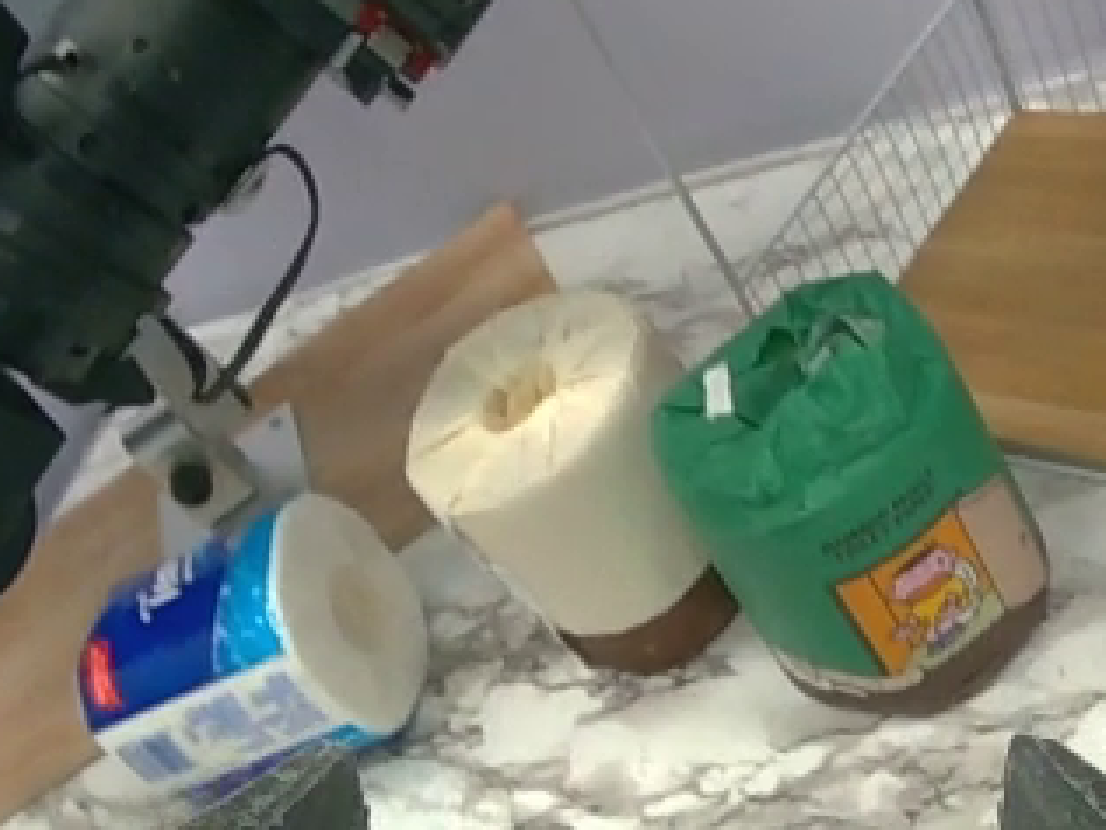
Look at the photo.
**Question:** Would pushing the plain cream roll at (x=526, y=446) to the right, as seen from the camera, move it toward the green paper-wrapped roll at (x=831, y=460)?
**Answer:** yes

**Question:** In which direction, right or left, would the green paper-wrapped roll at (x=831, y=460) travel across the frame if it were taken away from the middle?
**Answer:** right

